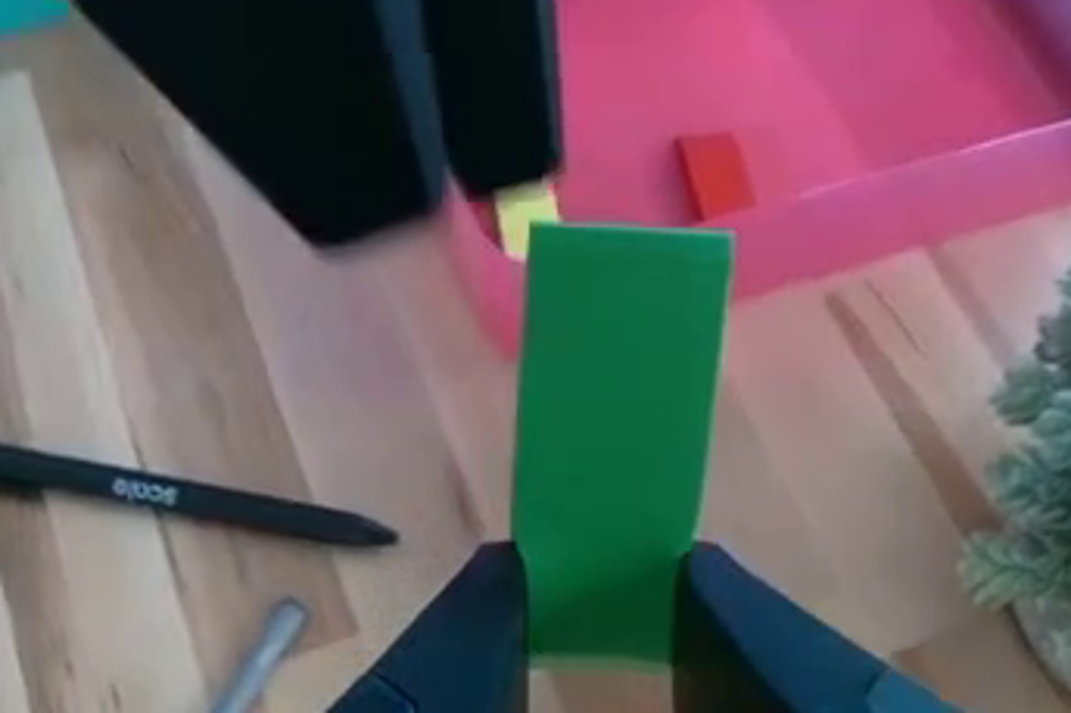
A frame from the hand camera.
Camera depth of the green eraser @ x=608, y=434 relative to the red eraser @ x=714, y=169: closer.
Horizontal centring requires the red eraser @ x=714, y=169 to move toward the left.
Considering only the image's vertical axis, the way the green eraser @ x=608, y=434 lies from the red eraser @ x=714, y=169 is down.
